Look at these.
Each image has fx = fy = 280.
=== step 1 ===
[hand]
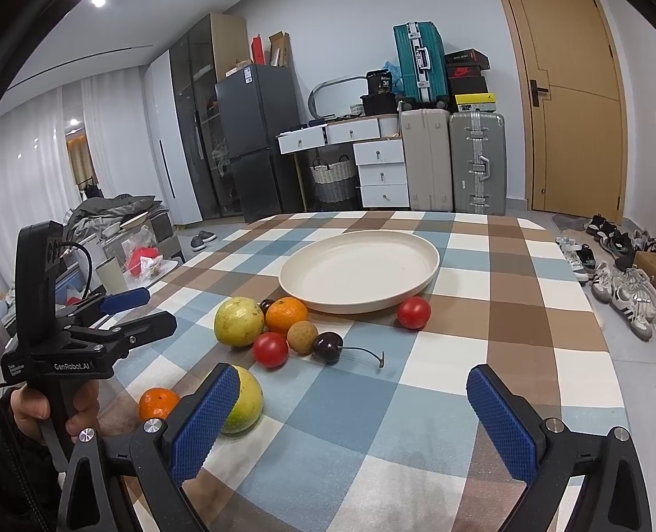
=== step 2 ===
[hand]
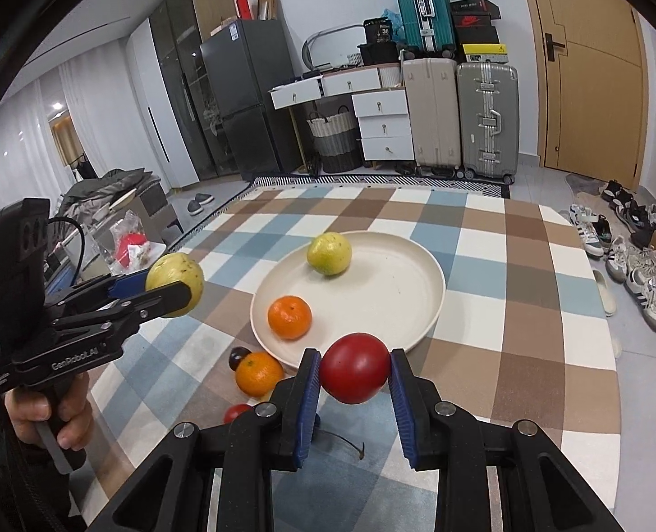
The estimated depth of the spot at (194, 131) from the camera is 2.312 meters.
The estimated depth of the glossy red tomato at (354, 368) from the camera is 0.105 meters.
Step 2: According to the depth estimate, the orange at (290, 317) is 0.246 meters from the camera.
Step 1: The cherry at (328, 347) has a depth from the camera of 0.216 meters.
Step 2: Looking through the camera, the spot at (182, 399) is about 0.234 meters away.
